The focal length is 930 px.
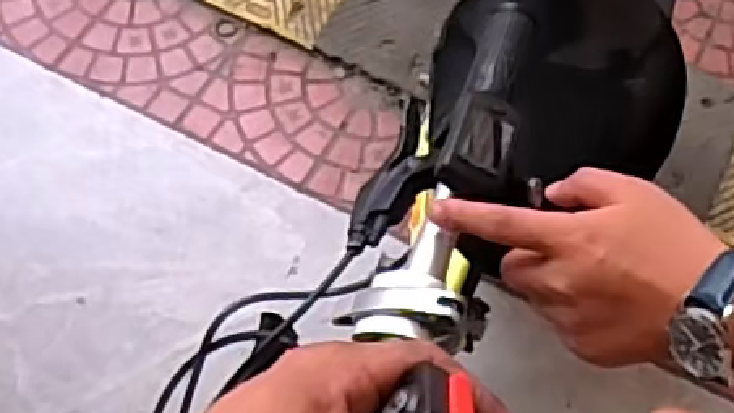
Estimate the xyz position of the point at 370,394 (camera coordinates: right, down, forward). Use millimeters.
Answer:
(2, 68, 334)

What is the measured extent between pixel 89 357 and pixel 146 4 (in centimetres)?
63.8

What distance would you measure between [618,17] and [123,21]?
1.111m

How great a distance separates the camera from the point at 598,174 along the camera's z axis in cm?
51.2

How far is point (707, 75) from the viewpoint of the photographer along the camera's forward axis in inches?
63.09

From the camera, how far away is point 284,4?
1694 mm

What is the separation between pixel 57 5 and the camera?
172.8 cm

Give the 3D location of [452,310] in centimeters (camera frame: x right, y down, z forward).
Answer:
(4.5, 5.3, 47.4)

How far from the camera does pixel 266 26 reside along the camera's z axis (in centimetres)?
168.4

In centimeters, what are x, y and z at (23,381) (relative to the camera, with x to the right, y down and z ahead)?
(-51.1, 26.5, 146.7)

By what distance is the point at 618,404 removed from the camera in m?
1.358

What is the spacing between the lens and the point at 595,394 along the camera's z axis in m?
1.369

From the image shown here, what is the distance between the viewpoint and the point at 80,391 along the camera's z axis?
1.470m

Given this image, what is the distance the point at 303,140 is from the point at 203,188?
0.182 meters

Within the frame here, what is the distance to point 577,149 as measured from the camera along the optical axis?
2.557 feet
